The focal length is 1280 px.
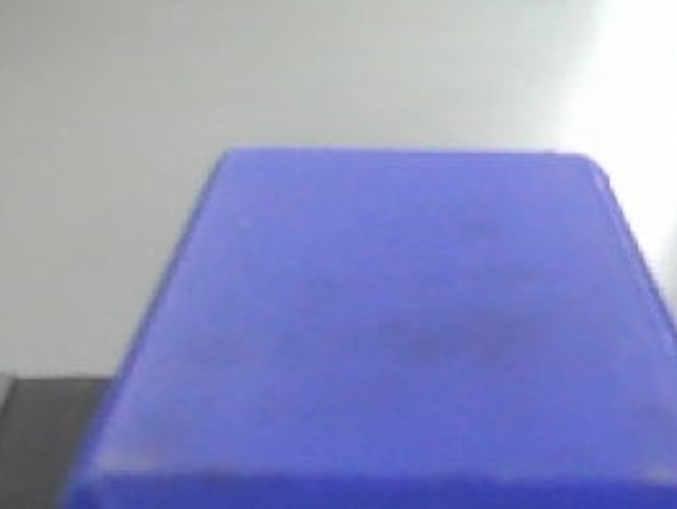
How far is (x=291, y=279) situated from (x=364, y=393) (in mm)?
14

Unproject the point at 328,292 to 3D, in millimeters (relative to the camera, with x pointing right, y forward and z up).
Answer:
(-1, 92, -3)

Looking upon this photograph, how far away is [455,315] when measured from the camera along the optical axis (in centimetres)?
8.9

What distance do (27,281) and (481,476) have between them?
1.923m

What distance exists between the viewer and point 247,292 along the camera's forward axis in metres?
0.093

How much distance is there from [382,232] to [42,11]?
282.0cm

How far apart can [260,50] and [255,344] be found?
8.604 feet

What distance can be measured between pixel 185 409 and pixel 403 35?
8.966 feet

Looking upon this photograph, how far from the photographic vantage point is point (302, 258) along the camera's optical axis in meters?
0.096

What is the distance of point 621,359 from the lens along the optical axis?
8.4 cm

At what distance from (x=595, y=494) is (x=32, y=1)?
291.7 centimetres

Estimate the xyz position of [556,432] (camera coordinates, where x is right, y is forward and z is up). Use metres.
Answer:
(0.013, 0.077, -0.010)

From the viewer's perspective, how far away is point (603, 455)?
7.5cm

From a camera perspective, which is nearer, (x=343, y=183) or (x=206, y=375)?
(x=206, y=375)

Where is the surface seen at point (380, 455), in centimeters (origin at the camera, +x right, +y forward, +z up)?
(0.2, 7.6, -1.2)

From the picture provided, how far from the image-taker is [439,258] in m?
0.096

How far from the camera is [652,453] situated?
7.5cm

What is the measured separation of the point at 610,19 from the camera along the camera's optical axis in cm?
290.2

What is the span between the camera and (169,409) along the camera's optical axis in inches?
3.18

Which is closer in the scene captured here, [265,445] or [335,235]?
[265,445]
